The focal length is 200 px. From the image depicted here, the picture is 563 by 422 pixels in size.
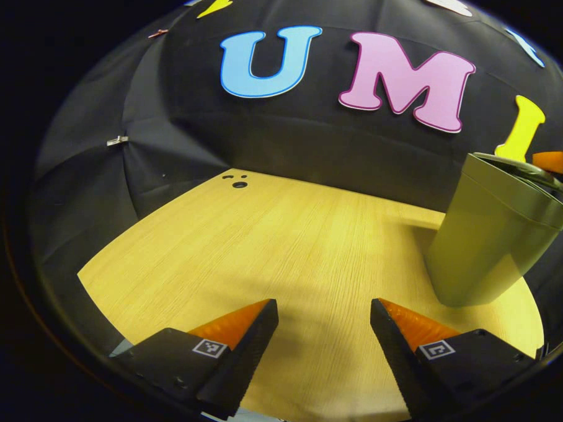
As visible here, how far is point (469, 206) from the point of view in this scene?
0.21 m

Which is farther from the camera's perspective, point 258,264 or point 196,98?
point 196,98

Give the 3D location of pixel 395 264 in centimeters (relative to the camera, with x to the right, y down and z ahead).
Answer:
(24.8, 13.6, 37.1)

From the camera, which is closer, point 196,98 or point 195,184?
point 196,98

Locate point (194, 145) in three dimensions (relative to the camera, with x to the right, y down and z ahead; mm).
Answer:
(-370, -299, 723)

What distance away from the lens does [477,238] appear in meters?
0.18

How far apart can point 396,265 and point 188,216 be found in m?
0.55

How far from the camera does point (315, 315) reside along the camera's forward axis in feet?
0.90

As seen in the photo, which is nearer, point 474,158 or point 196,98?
point 474,158

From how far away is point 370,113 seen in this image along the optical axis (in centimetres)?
43.9

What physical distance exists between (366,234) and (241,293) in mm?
340

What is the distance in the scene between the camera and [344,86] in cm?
41.7

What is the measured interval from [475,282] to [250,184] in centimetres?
71.0

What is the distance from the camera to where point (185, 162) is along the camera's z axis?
0.74 meters

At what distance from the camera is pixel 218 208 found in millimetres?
563

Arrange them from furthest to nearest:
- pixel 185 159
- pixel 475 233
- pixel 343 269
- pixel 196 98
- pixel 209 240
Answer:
pixel 185 159
pixel 196 98
pixel 209 240
pixel 343 269
pixel 475 233

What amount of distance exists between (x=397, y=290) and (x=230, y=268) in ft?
1.08

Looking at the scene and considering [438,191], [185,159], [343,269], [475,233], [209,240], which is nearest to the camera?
[475,233]

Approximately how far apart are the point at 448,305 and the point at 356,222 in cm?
34.8

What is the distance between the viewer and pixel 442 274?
0.865 ft

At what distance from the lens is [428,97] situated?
33.0 cm

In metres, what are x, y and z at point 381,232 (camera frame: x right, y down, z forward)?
(0.261, 0.066, 0.474)

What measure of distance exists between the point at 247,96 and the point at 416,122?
50.9cm
